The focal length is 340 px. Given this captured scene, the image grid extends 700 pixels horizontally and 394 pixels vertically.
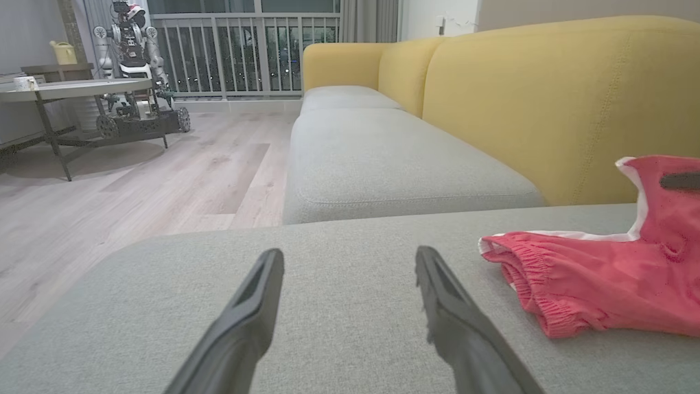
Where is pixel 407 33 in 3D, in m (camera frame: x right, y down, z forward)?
(0.526, -1.479, 3.167)

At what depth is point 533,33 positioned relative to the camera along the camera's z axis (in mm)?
923

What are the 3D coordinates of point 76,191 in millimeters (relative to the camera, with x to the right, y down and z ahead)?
(-1366, -28, 1636)

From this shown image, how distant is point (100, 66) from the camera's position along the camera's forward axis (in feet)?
8.223

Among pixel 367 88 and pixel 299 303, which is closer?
pixel 299 303

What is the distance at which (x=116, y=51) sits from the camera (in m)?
2.504

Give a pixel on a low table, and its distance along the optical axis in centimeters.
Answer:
(82, 89), 176.1 centimeters

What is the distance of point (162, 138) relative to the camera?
2450 millimetres

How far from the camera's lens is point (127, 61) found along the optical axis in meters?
2.543

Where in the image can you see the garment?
(628, 276)

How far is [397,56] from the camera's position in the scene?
2.279 metres

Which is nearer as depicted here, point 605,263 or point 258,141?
point 605,263

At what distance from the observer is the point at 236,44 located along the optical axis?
3820mm

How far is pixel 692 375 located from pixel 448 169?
570 millimetres

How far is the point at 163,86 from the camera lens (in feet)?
9.216

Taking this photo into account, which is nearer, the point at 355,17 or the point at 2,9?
the point at 2,9

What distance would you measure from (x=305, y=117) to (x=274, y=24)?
9.231ft

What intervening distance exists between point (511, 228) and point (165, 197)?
1.576 meters

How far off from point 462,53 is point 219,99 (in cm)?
334.5
